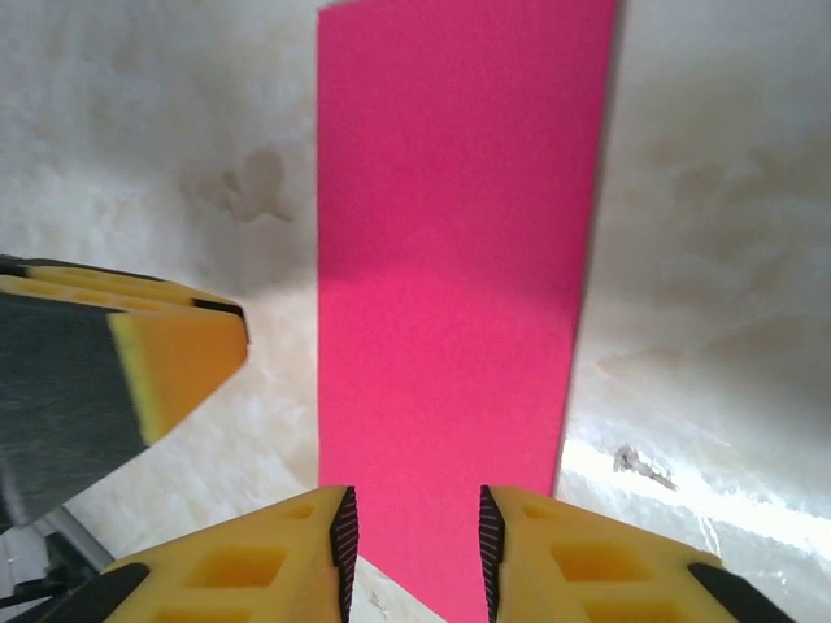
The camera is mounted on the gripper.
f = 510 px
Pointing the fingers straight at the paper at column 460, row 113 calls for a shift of 1.2 cm to the right and 6.2 cm up.
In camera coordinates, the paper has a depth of 13.7 cm.
